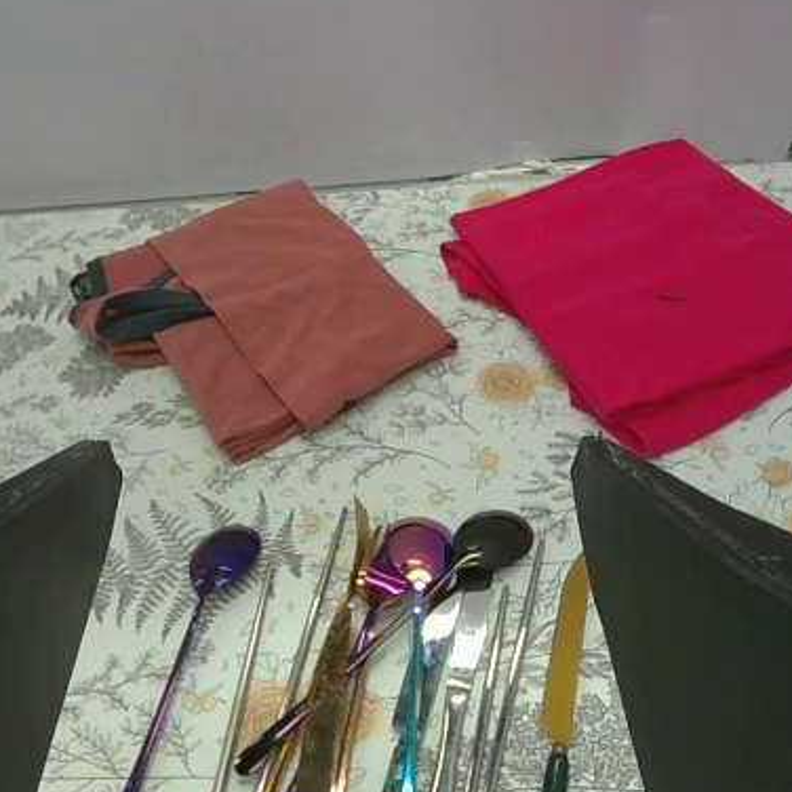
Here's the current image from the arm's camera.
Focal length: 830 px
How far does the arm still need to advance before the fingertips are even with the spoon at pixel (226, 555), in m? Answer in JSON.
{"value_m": 0.143}

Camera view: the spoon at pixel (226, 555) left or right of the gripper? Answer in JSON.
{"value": "left"}

